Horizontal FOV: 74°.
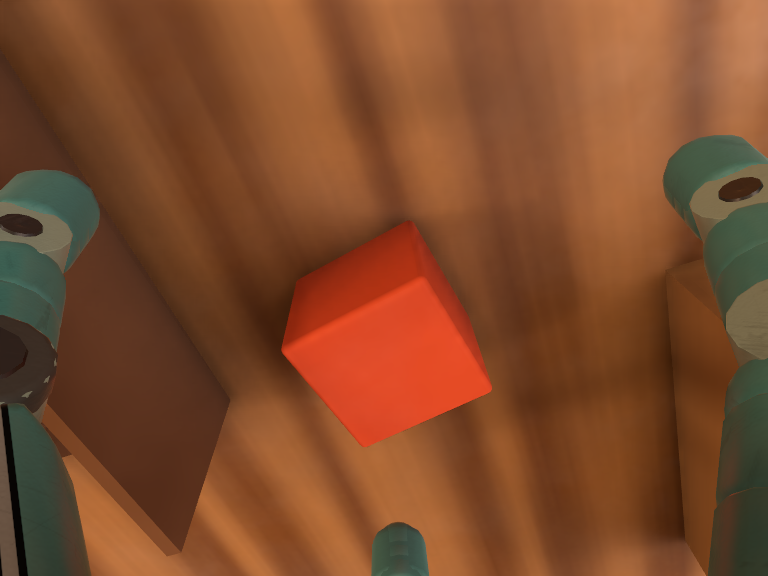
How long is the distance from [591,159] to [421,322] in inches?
3.31

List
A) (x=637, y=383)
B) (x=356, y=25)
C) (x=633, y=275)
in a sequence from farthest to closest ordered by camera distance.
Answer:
(x=637, y=383) → (x=633, y=275) → (x=356, y=25)

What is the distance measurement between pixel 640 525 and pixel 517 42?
0.254 m

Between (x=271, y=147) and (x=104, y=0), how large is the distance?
6.0 centimetres

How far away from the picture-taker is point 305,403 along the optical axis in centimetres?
22.5

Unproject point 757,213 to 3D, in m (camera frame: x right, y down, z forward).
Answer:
(0.061, -0.012, 0.084)

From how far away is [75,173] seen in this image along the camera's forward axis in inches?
6.61

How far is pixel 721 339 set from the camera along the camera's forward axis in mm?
171

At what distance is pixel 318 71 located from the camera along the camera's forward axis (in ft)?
0.520

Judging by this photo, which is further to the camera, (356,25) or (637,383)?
(637,383)

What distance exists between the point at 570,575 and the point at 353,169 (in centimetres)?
26.7

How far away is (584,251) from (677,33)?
75 mm

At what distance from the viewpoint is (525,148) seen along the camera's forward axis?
0.567 ft

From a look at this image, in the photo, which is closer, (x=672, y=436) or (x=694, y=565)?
(x=672, y=436)

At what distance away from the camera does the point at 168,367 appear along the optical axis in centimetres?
18.5

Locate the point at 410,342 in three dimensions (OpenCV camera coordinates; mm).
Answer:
(8, 16, 155)

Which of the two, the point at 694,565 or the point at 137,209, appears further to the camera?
the point at 694,565

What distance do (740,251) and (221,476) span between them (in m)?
0.232

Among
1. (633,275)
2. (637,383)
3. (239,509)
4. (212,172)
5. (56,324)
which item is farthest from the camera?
(239,509)

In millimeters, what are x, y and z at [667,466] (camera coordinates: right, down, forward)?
(140, 88, 254)

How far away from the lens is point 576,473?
254 millimetres

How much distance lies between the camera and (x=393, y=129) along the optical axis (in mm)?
168

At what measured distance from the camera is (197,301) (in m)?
0.197
